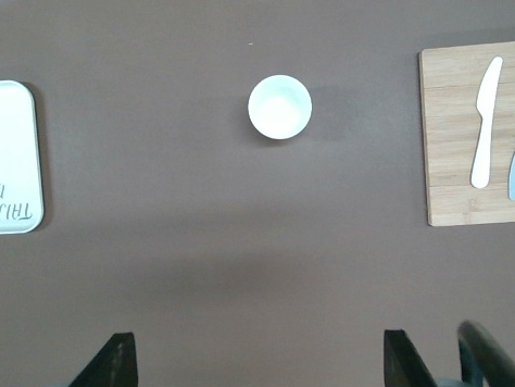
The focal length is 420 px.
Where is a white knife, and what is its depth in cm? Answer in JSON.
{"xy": [491, 79], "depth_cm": 55.0}
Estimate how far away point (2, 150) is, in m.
0.61
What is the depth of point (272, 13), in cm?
57.8
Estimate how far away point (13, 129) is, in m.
0.61
